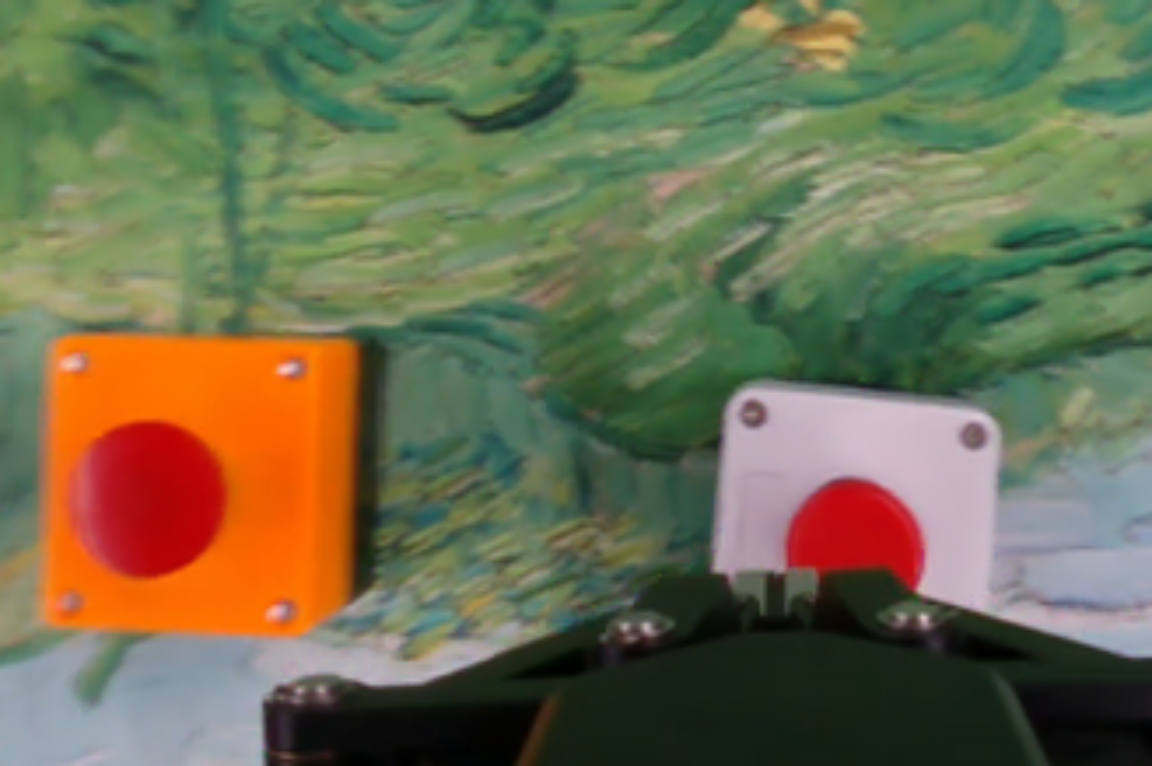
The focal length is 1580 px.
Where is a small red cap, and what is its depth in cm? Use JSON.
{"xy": [856, 533], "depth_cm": 38.5}
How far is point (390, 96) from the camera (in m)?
0.49
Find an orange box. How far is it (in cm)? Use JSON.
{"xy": [201, 428], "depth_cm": 42.5}
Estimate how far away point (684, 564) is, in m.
0.48
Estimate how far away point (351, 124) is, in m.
0.49
